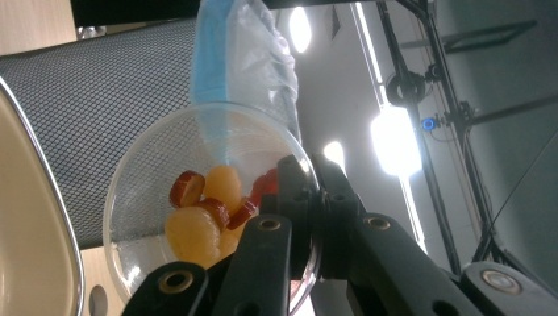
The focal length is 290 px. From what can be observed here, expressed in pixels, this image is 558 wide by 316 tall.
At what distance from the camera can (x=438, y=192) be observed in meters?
2.373

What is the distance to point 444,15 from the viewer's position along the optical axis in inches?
92.73

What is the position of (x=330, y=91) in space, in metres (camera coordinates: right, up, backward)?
(0.560, 0.707, -3.055)

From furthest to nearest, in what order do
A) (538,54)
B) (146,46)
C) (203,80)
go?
1. (538,54)
2. (146,46)
3. (203,80)

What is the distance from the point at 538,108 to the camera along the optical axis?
2.000 m

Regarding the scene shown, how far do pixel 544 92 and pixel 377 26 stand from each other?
131.3 cm

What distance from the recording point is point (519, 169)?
2175 mm

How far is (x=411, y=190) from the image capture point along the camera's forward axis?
2.617m

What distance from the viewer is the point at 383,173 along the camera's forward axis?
2.792 metres

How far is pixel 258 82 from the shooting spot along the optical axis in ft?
0.639

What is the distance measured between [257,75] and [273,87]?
0.047 ft

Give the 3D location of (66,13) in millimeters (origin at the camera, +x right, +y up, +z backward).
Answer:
(-380, 258, -509)

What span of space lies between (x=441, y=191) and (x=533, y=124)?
780mm

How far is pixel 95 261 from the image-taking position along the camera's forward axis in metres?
0.389

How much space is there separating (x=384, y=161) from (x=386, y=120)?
0.392 meters

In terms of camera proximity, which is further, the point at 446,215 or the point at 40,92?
the point at 446,215

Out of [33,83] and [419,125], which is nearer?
[33,83]
